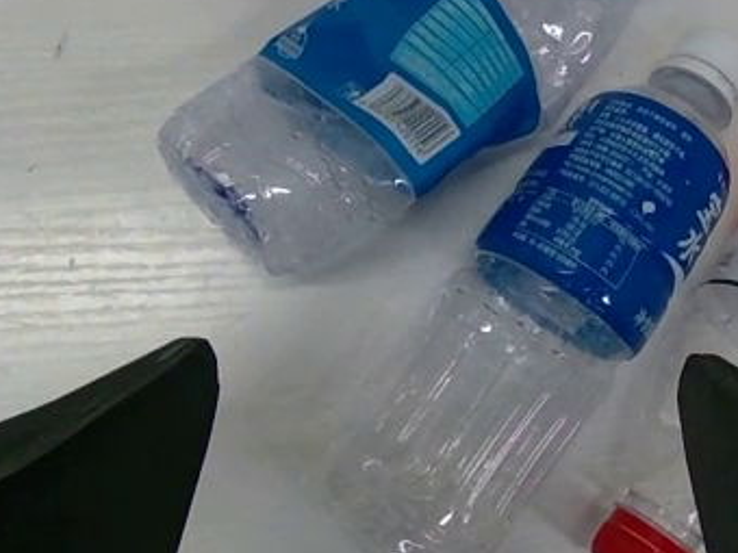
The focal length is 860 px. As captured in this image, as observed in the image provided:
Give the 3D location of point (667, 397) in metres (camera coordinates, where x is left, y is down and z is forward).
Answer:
(-0.111, 0.045, 0.307)

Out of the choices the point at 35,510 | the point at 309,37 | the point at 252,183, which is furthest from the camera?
the point at 309,37

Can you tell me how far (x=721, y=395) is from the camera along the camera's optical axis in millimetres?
119

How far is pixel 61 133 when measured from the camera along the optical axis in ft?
0.937

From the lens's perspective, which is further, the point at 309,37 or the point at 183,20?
the point at 183,20

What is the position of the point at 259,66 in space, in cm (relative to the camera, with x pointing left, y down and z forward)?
(3.3, -6.4, 26.6)

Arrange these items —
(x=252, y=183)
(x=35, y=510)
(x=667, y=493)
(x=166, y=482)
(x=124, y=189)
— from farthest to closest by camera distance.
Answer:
(x=667, y=493) > (x=124, y=189) > (x=252, y=183) > (x=166, y=482) > (x=35, y=510)

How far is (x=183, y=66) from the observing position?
29.3 cm

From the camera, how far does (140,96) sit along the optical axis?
0.290m

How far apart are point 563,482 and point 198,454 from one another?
19.0 cm

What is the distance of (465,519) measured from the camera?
292mm

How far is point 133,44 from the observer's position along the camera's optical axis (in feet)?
0.953

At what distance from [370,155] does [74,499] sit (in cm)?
14.8

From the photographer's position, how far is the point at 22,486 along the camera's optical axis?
0.094m

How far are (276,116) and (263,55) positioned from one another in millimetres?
40

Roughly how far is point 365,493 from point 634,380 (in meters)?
0.108

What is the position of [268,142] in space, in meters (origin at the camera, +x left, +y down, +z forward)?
(0.027, -0.036, 0.235)

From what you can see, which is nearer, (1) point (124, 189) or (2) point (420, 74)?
(2) point (420, 74)

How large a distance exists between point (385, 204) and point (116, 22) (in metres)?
0.119

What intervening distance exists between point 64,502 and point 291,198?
0.139 m

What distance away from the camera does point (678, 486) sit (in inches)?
12.28

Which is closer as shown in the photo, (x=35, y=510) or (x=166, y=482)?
(x=35, y=510)

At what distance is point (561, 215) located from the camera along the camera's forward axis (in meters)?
0.253
